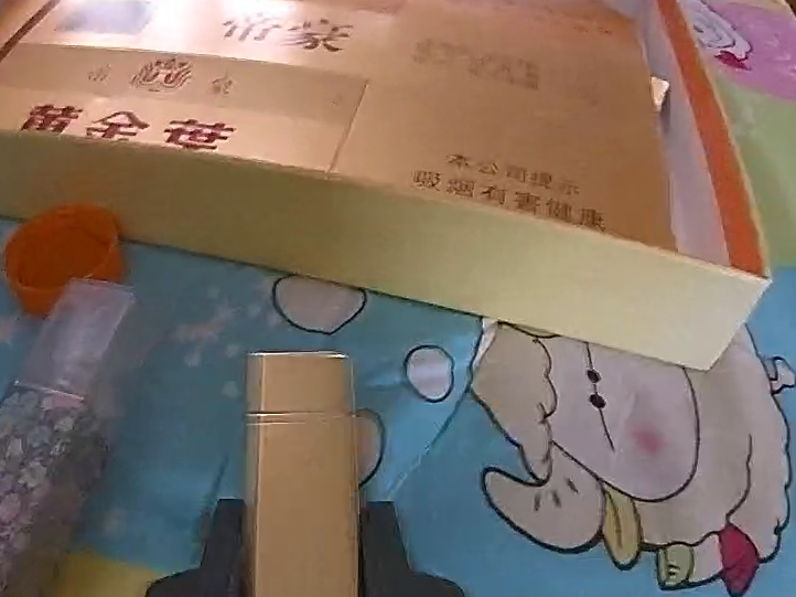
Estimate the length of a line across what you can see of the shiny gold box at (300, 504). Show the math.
True size ≈ 1.9 cm
Endpoints: (246, 504), (359, 506)
Size in the image = √((359 − 246)² + (506 − 504)²) = 113 px
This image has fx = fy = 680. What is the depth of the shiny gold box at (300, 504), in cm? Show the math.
Distance = focal length × true size ÷ size in the image = 680 × 1.9 ÷ 113 = 11.4 cm
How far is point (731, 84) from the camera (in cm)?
25.0
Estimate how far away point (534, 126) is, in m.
0.207
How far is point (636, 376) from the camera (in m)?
0.150
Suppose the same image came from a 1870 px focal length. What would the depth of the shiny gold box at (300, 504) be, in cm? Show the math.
Distance = focal length × true size ÷ size in the image = 1870 × 1.9 ÷ 113 = 31.4 cm
